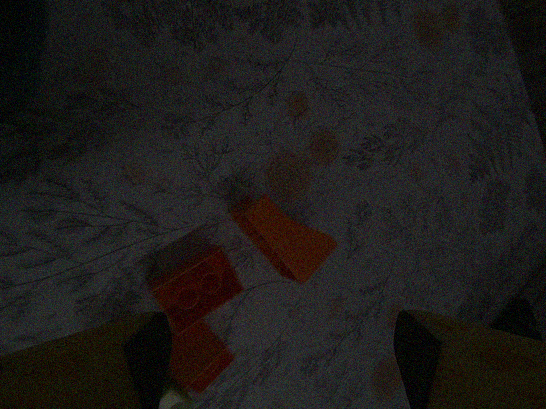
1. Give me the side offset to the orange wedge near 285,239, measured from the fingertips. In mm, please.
4 millimetres right
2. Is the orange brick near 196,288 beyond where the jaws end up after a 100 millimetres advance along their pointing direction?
Nope
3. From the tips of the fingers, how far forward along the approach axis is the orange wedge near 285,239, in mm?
112 millimetres
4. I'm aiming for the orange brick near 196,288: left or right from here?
Left
